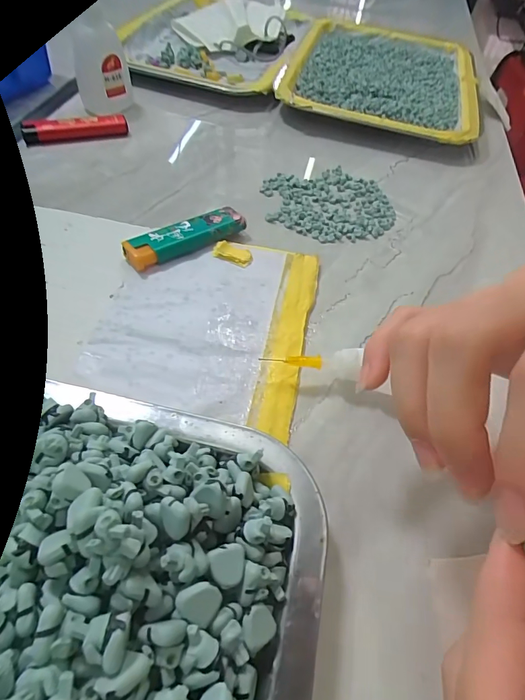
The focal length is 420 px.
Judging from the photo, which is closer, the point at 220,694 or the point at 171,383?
the point at 220,694

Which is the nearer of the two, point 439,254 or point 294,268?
point 294,268

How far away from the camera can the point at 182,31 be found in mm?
498

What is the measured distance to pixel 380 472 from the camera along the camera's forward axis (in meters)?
0.19

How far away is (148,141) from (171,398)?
0.26 metres

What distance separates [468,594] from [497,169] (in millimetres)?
355

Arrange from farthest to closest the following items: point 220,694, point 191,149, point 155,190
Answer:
point 191,149 → point 155,190 → point 220,694

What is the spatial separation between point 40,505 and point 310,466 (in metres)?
0.11

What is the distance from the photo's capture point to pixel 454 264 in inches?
11.30

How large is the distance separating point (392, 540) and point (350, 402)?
2.58 inches

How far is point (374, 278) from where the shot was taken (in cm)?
27.2

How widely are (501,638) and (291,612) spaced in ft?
0.21

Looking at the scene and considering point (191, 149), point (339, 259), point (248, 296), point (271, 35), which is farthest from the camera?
point (271, 35)

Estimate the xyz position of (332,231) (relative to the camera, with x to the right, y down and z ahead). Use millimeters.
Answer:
(49, -82, 294)

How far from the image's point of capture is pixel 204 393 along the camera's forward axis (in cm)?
20.4

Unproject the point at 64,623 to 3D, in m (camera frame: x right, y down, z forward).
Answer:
(-0.051, 0.070, 0.108)

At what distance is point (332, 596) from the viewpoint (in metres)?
0.16

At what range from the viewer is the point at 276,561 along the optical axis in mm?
144

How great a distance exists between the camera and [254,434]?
0.18 metres

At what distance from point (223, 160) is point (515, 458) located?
31.1 centimetres

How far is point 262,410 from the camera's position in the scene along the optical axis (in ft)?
0.66

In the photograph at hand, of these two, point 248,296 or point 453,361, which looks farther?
point 248,296

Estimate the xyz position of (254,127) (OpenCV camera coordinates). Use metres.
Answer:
(-0.007, -0.205, 0.391)
